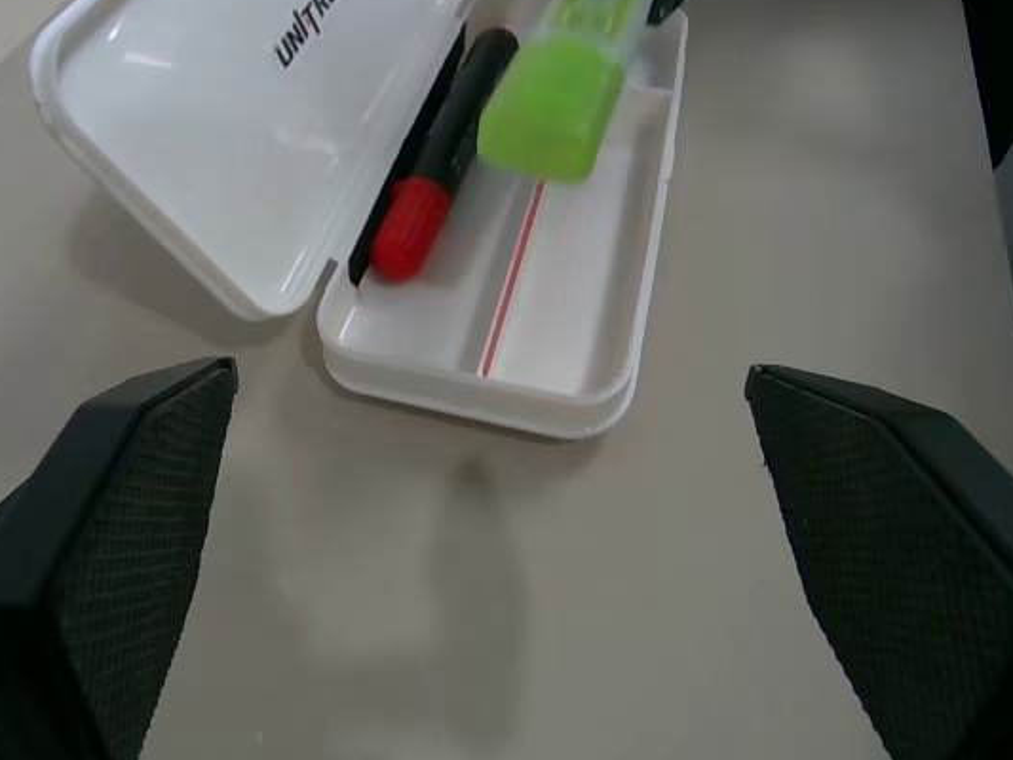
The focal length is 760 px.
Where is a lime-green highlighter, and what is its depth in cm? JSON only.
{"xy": [548, 113], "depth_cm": 17.9}
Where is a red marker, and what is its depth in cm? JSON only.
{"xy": [413, 223], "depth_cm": 22.9}
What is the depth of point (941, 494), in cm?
6.6
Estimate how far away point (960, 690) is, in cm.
6.2
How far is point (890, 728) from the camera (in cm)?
7.1
